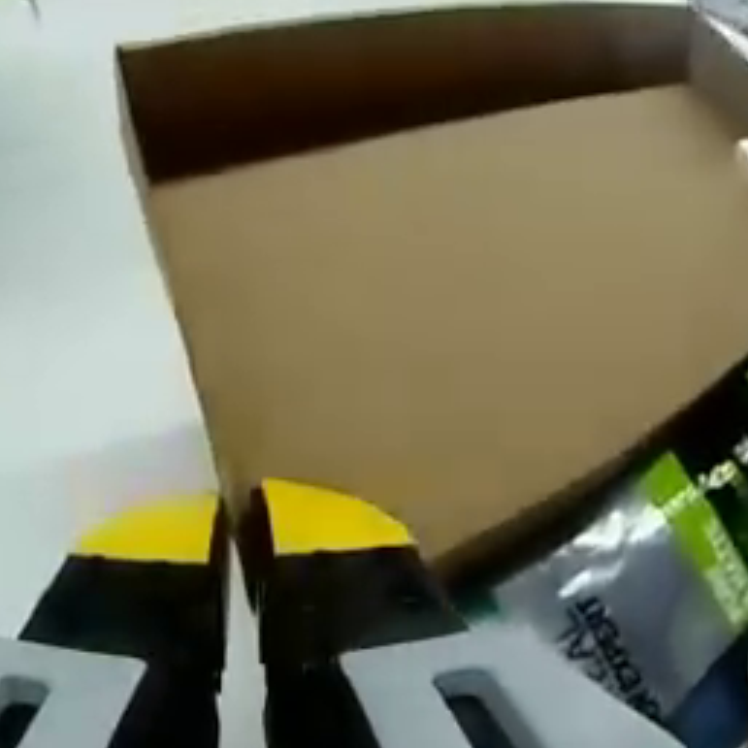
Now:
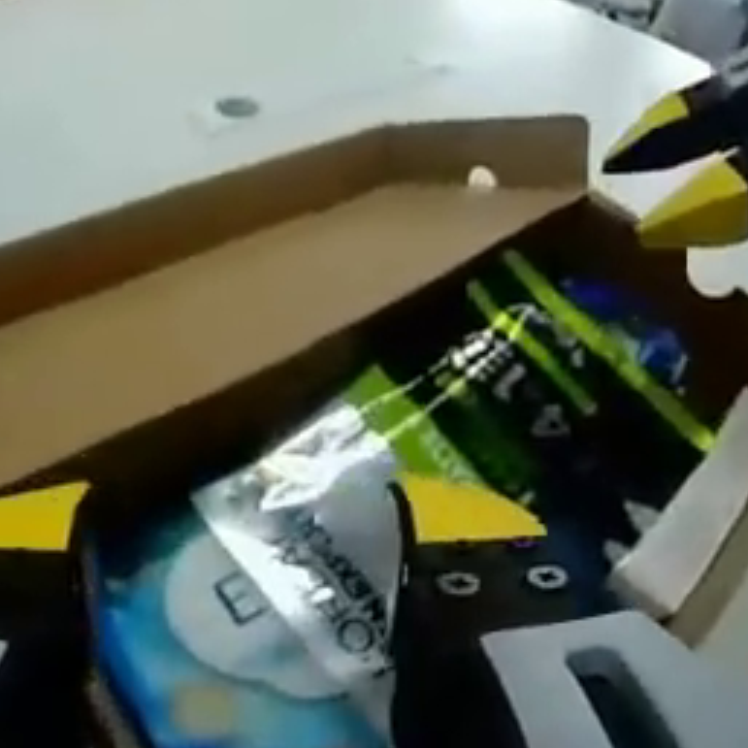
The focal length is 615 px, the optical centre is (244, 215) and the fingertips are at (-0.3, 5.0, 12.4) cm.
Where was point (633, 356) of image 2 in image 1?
out of view
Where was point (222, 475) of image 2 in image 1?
[527, 566]
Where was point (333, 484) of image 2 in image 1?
[624, 573]
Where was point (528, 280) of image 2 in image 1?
out of view
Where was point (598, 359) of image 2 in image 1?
out of view
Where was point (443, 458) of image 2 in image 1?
[721, 550]
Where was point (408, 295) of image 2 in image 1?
[712, 386]
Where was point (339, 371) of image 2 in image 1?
[641, 457]
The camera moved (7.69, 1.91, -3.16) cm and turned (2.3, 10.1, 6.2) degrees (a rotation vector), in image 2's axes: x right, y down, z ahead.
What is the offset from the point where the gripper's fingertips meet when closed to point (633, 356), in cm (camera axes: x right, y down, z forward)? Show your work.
Match in image 1: out of view, so can't triangulate
Depth ≈ 20.3 cm
Right of the camera ≈ 15.3 cm
Down from the camera ≈ 5.6 cm
From the fingertips = (right, down, depth) - fingertips = (15.3, 5.6, 20.3) - (-0.3, 5.0, 12.4) = (15.6, 0.6, 7.9) cm
Between the fingers? no
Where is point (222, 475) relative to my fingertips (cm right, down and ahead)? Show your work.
Match in image 1: (527, 566)
Lens distortion: too large to triangulate
Depth ≈ 19.4 cm
Right of the camera ≈ -0.7 cm
Down from the camera ≈ 8.8 cm
From the fingertips = (right, down, depth) - fingertips = (-0.7, 8.8, 19.4) - (-0.3, 5.0, 12.4) = (-0.4, 3.8, 7.0) cm
Between the fingers? no
